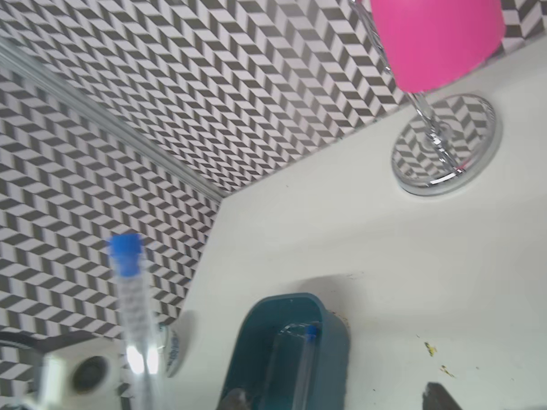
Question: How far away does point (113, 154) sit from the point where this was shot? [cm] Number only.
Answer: 77.6

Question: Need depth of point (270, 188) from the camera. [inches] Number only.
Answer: 27.6

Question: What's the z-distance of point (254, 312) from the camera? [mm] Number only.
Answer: 424

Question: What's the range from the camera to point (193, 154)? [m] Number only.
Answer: 0.801

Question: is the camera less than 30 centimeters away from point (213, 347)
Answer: No

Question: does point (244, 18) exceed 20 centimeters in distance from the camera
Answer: Yes

